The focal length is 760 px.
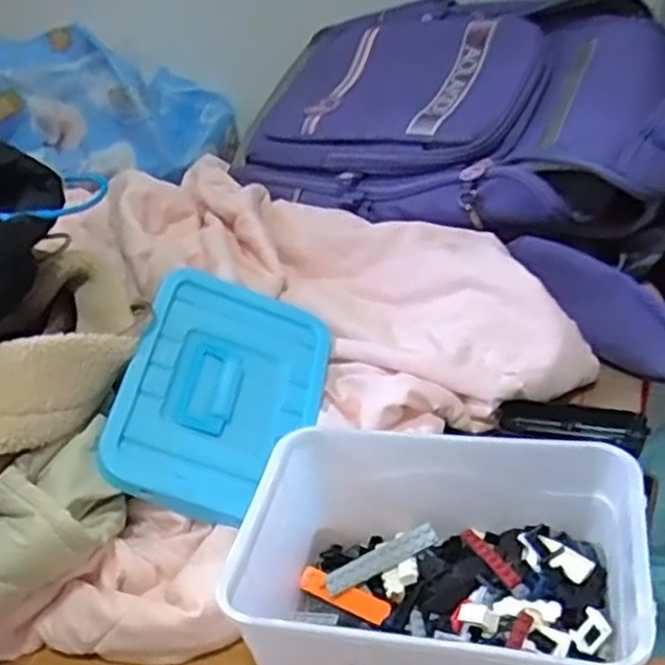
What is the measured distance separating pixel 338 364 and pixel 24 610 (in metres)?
0.303

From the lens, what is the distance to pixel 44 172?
0.616 metres

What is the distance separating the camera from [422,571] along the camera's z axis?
467mm

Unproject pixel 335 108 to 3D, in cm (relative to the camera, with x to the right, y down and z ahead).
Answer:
(0.2, -22.3, 79.8)

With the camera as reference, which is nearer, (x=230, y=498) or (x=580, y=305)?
(x=230, y=498)

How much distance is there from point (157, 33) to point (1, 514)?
1040mm

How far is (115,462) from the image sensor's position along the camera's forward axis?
498mm

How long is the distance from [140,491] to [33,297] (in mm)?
232

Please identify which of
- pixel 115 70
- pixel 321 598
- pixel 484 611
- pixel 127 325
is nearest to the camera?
pixel 484 611

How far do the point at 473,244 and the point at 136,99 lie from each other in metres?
0.508

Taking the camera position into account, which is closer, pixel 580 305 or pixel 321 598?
pixel 321 598

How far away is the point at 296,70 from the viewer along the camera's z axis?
1.003 meters

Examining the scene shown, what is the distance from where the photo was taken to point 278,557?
48.8 cm

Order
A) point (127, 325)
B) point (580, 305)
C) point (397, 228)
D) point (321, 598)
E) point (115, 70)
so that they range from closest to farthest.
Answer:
point (321, 598) → point (127, 325) → point (580, 305) → point (397, 228) → point (115, 70)

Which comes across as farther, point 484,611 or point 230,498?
point 230,498

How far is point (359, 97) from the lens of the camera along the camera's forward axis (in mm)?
812

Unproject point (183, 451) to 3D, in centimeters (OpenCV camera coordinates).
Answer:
(-10.7, 8.6, 53.4)

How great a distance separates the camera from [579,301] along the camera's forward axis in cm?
65.1

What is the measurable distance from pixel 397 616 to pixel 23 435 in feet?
0.846

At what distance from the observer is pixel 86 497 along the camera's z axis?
47.6 cm

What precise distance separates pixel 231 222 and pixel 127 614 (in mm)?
420

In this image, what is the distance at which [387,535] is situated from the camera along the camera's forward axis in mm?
510

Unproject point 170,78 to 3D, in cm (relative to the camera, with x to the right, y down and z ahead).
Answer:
(-21.5, -33.0, 104.6)
